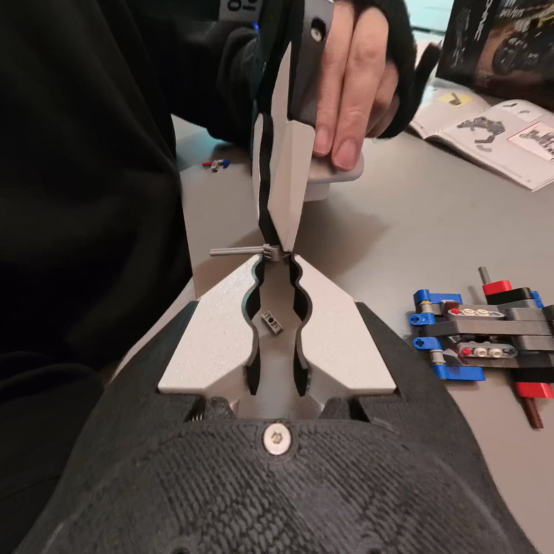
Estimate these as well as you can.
Q: Ranking pixel (221,67) and pixel (46,371) by distance from the camera, which comes out farther?
A: pixel (221,67)
Q: Farther one, pixel (149,291) or pixel (181,101)?
A: pixel (181,101)
Q: depth from camera for pixel (516,280)
I need it in centimetres. No need to be exact. Write numbers in words.
A: eighteen centimetres
